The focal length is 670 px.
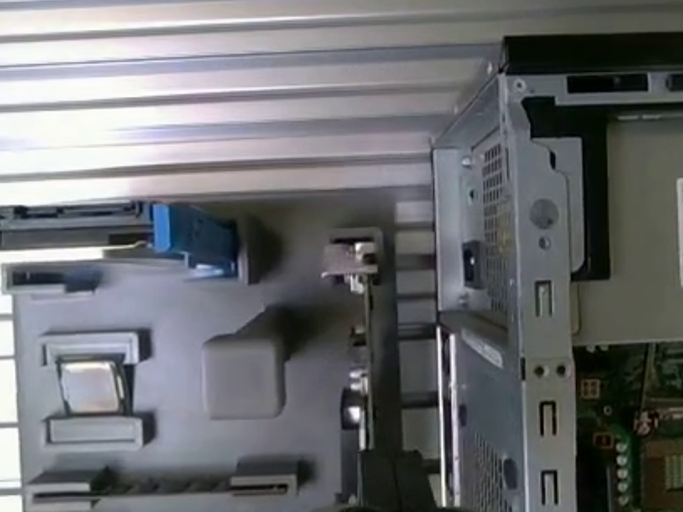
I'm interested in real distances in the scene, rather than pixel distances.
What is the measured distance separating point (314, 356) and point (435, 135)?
0.467 ft

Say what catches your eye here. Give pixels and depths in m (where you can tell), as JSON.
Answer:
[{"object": "grey block", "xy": [247, 368], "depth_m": 0.234}, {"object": "ram", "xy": [375, 361]}]

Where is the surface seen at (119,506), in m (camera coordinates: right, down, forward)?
(-0.125, 0.141, 0.370)

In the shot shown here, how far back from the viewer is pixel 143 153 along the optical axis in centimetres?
37.9

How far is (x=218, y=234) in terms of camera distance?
0.296m

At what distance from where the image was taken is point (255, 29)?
1.245 ft

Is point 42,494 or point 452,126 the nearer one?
point 452,126

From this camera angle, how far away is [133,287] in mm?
370

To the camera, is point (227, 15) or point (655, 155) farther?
point (227, 15)

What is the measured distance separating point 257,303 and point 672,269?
0.218 m

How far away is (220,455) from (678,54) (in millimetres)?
296

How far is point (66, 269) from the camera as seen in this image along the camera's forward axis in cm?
34.2

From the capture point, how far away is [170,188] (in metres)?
0.379

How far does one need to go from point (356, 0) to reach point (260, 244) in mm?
149

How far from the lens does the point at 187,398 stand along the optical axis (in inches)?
14.59

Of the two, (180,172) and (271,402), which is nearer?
(271,402)

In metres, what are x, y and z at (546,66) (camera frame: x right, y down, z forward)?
(0.065, -0.061, 0.212)

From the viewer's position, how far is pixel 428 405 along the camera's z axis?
0.378m
